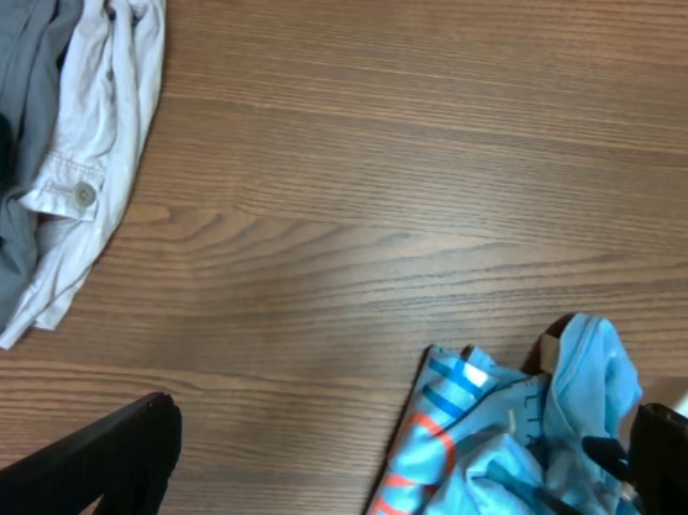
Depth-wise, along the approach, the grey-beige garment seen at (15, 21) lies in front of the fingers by 9.5 in.
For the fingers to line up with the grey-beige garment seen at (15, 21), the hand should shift 9.2 in to the left.
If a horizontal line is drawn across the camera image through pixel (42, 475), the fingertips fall above it.
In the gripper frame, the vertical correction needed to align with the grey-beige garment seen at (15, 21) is 2.9 in up.
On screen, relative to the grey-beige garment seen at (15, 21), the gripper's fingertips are lower.
